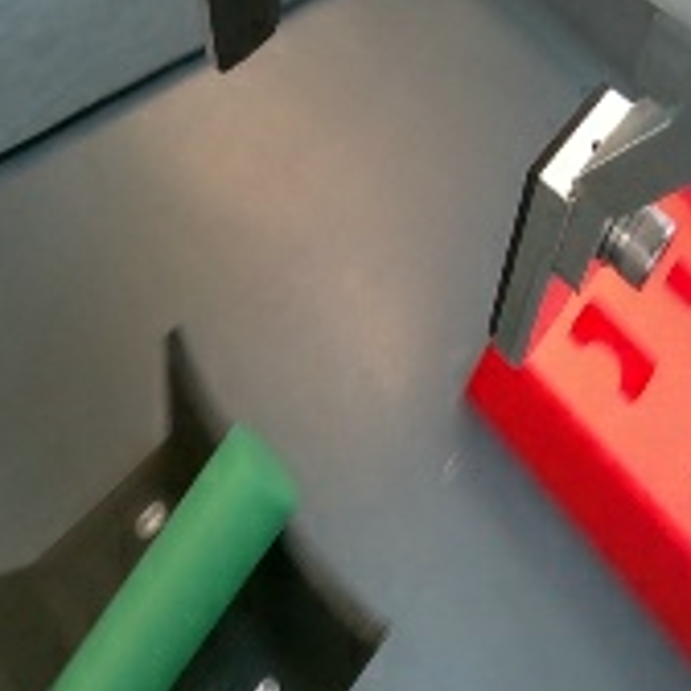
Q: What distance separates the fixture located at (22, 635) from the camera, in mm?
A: ~249 mm
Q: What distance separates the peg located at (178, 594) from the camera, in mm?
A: ~223 mm
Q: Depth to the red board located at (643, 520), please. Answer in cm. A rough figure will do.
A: ~31 cm
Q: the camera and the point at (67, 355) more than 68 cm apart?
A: No
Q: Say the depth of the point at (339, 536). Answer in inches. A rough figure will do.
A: ~12 in
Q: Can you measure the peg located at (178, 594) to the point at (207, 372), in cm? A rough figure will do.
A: ~12 cm
